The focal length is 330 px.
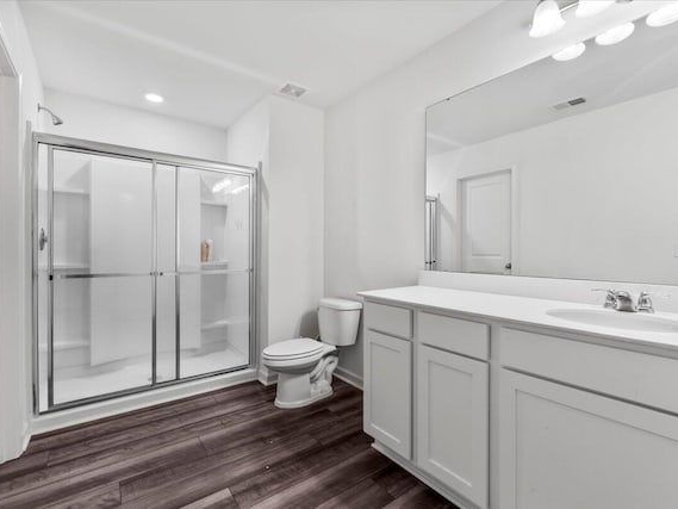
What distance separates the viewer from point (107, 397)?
2.32 m

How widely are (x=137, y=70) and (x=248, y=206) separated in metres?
1.27

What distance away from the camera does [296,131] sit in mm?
2963

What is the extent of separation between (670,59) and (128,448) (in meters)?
3.20

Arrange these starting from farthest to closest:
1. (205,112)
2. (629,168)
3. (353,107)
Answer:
(205,112) > (353,107) > (629,168)

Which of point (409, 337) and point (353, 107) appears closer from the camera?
point (409, 337)

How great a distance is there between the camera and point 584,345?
101 cm

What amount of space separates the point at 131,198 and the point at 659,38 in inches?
126

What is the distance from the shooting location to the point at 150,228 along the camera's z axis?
2609mm

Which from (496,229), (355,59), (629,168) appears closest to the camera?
(629,168)

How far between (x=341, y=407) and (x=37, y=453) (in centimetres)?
175

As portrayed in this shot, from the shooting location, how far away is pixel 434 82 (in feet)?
7.03

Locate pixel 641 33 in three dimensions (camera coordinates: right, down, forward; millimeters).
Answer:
(1265, -920, 1340)

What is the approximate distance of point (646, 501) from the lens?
35.4 inches

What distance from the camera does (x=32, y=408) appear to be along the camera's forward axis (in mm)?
2072

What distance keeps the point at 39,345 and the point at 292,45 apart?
2519 millimetres

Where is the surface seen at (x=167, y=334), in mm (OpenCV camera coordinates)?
(-1404, 655, 2742)

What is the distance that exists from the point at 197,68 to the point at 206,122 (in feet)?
3.65

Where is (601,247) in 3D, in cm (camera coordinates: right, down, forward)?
(117, -3, 143)

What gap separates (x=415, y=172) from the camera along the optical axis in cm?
228

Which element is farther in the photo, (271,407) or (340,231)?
(340,231)

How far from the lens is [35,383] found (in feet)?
6.83
